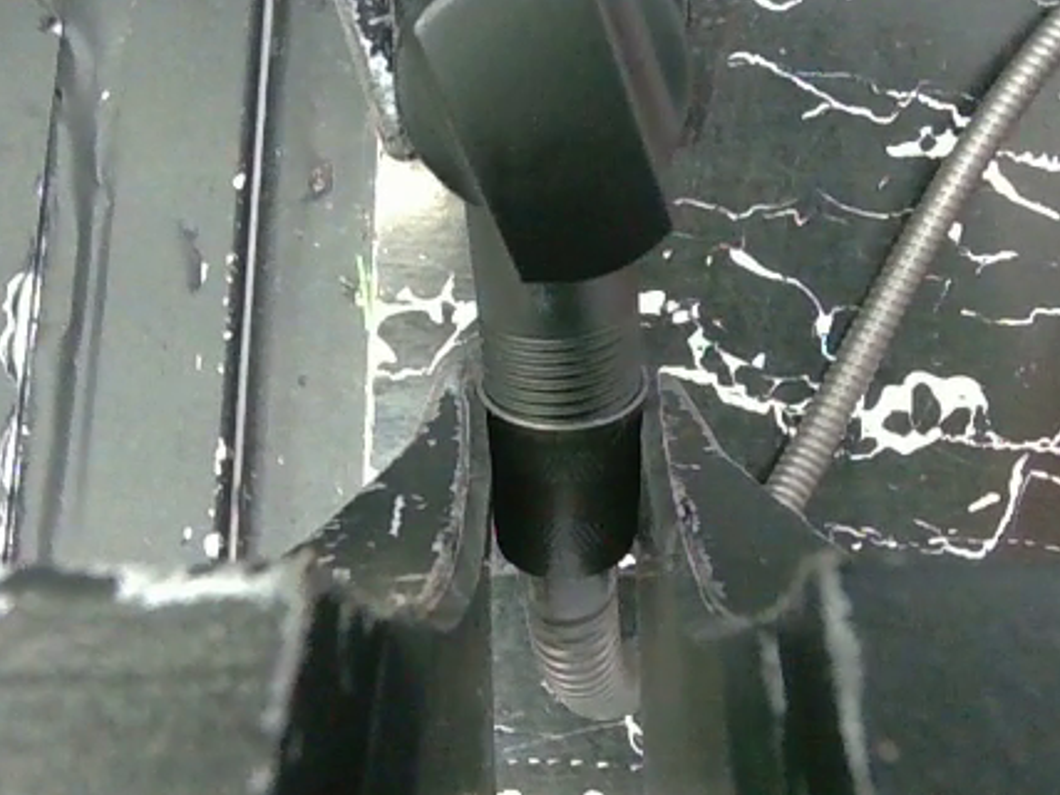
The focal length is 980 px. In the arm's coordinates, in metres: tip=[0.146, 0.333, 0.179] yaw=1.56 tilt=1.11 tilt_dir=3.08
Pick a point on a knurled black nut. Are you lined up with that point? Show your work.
Knurled black nut: at (564, 498)
Going straight down, the gripper lands at: (581, 383)
Offset right in the image: about -0.004 m
Offset up in the image: about -0.017 m
Image right, in the arm's axes = (cos(yaw), sin(yaw)) = (cos(1.56), sin(1.56)) = (0.011, 1.000)
Image up, in the arm's axes = (-sin(yaw), cos(yaw)) = (-1.000, 0.011)
Move = offset right * image right + offset up * image up = -0.004 * (0.011, 1.000) + (-0.017) * (-1.000, 0.011) = (0.017, -0.004) m
Goal = tip + move = (0.146, 0.333) + (0.017, -0.004) = (0.163, 0.329) m
Distance to move = sqrt(0.017^2 + (-0.004)^2) = 0.017 m
Lined up (within 0.02 m)? 0.017 < 0.02, so yes
